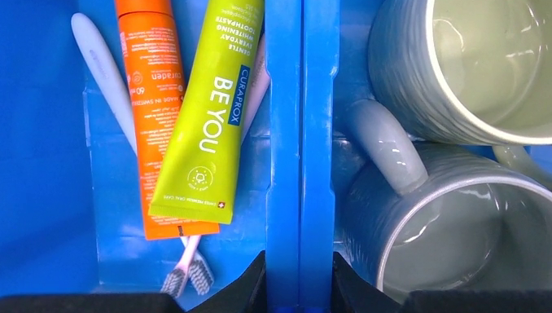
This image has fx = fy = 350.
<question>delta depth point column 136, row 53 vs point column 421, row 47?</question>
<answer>Approximately 68 mm.</answer>
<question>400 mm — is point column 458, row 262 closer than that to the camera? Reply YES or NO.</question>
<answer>YES.</answer>
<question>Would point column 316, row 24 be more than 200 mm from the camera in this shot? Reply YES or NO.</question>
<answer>NO.</answer>
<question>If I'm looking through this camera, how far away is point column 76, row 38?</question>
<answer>Approximately 214 mm.</answer>
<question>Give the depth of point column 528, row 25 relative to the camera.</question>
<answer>Approximately 179 mm.</answer>
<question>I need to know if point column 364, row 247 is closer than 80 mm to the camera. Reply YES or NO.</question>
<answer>NO.</answer>
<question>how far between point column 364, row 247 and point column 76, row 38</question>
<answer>Approximately 198 mm.</answer>
